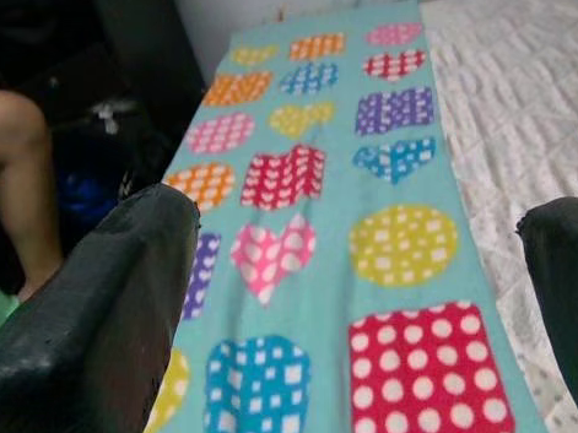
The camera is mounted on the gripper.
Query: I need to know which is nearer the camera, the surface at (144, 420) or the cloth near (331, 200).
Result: The surface at (144, 420).
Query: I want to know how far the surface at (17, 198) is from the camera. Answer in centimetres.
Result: ~98.4 cm.
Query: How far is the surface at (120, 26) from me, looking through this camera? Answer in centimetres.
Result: ~102.4 cm.
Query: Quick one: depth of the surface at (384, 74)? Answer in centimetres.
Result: ~93.7 cm.
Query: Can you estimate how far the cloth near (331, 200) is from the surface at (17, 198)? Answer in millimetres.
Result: ~660 mm.
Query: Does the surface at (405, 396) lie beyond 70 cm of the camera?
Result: No.
